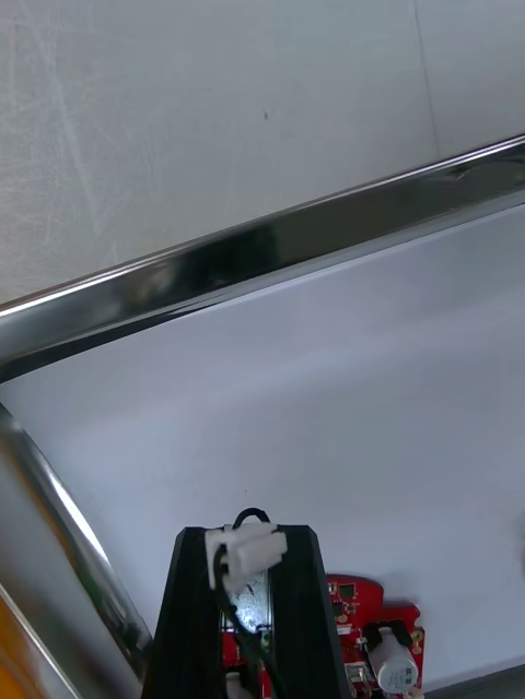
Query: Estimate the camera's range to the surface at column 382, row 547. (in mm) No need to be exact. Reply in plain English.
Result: 166 mm from the camera.
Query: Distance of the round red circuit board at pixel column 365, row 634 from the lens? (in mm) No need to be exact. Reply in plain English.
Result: Approximately 171 mm.
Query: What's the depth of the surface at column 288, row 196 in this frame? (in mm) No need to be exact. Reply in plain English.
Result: It's 123 mm away.
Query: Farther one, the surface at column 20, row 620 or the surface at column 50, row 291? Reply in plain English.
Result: The surface at column 20, row 620 is further.
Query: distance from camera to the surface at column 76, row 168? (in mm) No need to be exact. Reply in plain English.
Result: I'd estimate 116 mm.
